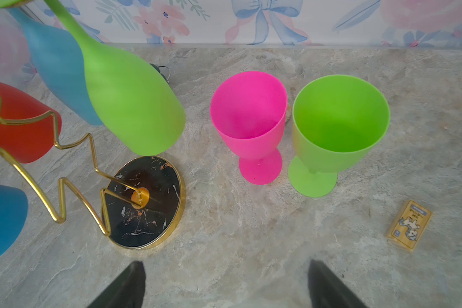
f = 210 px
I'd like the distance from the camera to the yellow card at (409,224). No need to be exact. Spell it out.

Twenty-eight centimetres

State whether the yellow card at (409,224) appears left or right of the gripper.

Right

